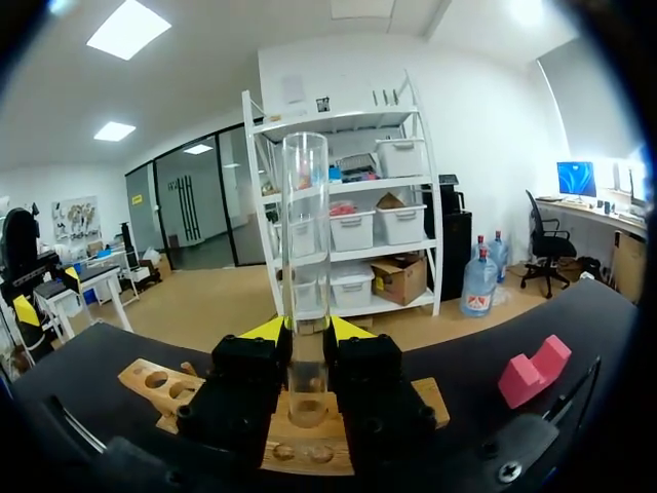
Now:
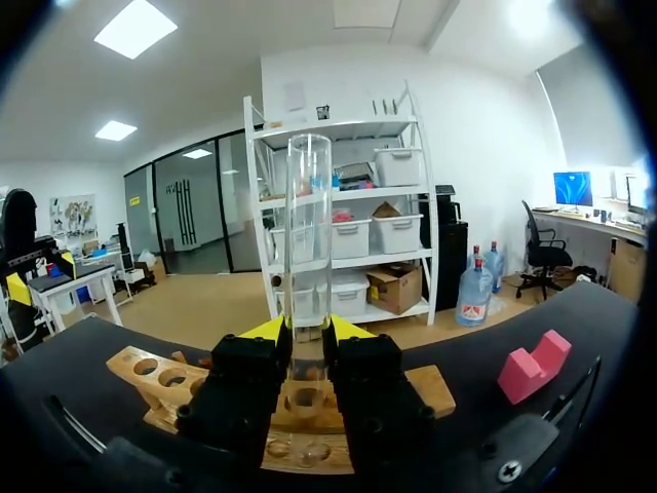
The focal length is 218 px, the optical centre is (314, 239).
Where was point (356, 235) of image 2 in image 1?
[360, 227]
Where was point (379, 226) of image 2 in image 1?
[383, 217]
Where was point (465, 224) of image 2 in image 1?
[469, 214]
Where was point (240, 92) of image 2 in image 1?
[238, 87]
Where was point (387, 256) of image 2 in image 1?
[391, 247]
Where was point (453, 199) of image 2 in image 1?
[456, 189]
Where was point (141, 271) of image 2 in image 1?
[146, 269]
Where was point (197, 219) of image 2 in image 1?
[200, 214]
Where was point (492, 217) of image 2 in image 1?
[495, 206]
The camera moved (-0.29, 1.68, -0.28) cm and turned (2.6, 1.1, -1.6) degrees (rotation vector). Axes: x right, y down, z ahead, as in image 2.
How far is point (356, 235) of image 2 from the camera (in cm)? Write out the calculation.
In image 1: (360, 227)
Lens distortion: small
Corrected for the turn = (360, 227) rotated by (-2.6, -1.1, 1.6) degrees = (356, 238)
Parallax in y = 238 − 235 = 3 px, too small to triangulate
Depth by eye ≈ 128.4 cm
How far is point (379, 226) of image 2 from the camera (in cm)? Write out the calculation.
In image 1: (383, 217)
Lens distortion: small
Corrected for the turn = (383, 217) rotated by (-2.6, -1.1, 1.6) degrees = (379, 229)
Parallax in y = 229 − 226 = 3 px, too small to triangulate
Depth by eye ≈ 128.3 cm
